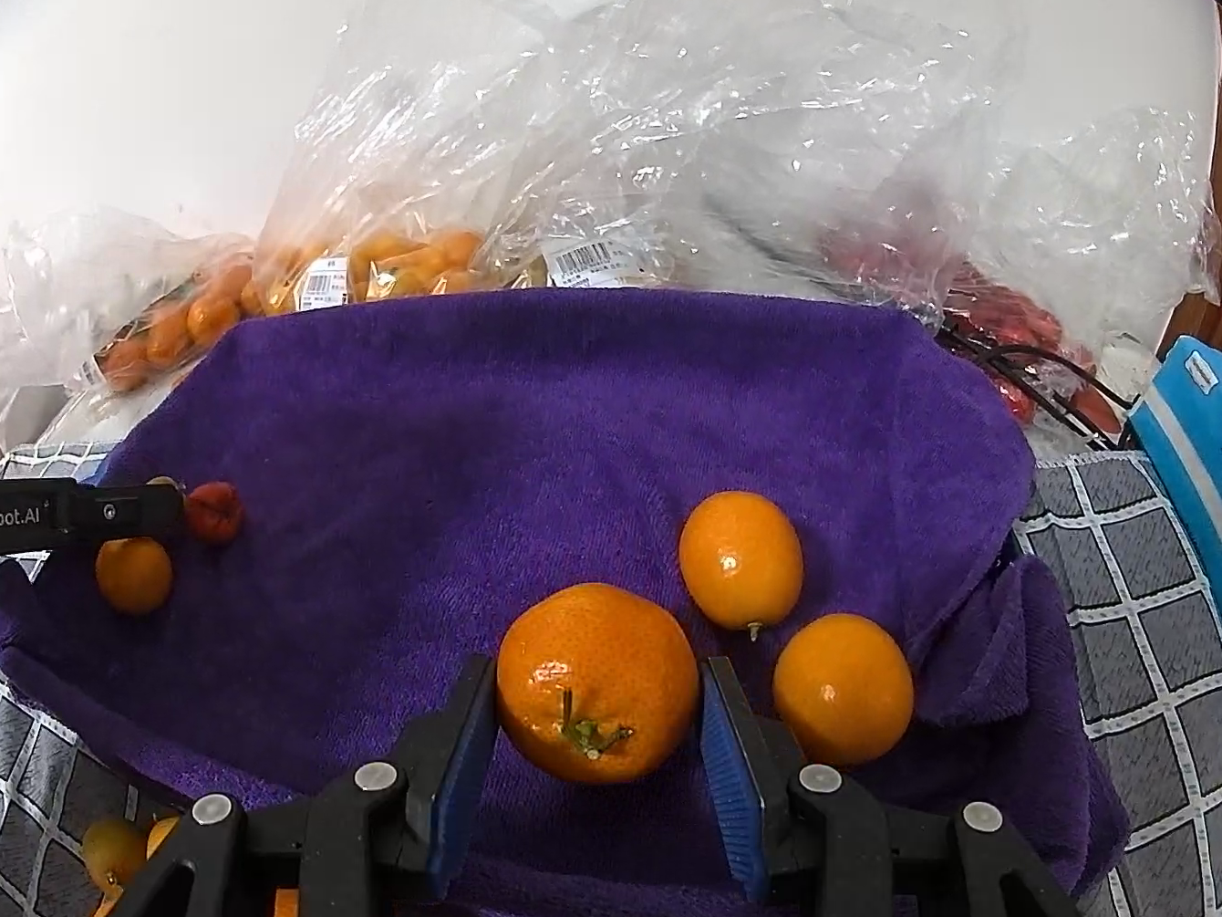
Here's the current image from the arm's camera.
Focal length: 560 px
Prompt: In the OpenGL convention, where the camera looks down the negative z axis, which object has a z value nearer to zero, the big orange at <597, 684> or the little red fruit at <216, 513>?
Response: the big orange

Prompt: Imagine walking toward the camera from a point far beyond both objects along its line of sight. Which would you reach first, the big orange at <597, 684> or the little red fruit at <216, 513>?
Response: the little red fruit

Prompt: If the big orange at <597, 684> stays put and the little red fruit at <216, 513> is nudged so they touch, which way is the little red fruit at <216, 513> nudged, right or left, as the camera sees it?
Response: right

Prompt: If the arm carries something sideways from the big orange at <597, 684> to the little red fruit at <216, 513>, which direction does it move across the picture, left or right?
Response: left

